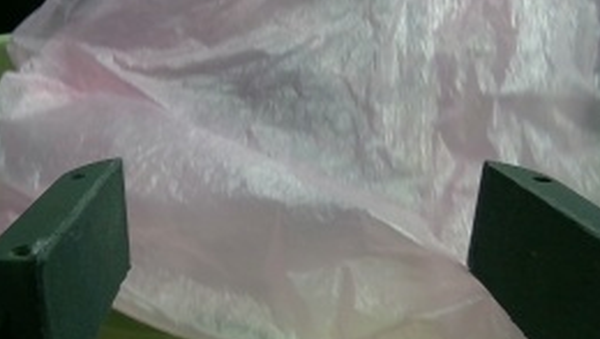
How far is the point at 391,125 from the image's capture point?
0.517ft

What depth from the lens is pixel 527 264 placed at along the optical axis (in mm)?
89

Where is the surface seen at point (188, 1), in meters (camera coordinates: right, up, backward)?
(-0.037, 0.055, -0.160)

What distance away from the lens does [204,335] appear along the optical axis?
0.394ft

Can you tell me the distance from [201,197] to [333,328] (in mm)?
48

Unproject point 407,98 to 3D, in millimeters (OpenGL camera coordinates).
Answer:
(33, 23, -161)

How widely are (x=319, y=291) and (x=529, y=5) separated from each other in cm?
12.2

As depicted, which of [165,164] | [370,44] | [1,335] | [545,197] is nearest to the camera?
[1,335]

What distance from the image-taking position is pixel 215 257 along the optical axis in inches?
5.03

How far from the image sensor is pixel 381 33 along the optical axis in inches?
6.46

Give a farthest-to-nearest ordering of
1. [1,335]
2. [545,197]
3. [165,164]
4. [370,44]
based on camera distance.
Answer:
[370,44]
[165,164]
[545,197]
[1,335]

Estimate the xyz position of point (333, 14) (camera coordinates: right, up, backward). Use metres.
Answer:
(0.011, 0.050, -0.164)

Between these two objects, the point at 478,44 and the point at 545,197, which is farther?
the point at 478,44

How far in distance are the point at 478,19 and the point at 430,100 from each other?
0.111 ft

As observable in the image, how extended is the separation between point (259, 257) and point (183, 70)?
0.220 ft

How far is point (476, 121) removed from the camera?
0.165 meters

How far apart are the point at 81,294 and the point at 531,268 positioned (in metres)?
0.074

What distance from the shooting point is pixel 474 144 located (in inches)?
6.45

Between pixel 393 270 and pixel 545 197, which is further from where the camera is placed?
pixel 393 270

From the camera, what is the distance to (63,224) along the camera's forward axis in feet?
0.227

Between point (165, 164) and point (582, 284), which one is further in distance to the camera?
point (165, 164)

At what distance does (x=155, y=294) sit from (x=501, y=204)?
0.082m

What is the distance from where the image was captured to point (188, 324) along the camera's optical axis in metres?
0.119
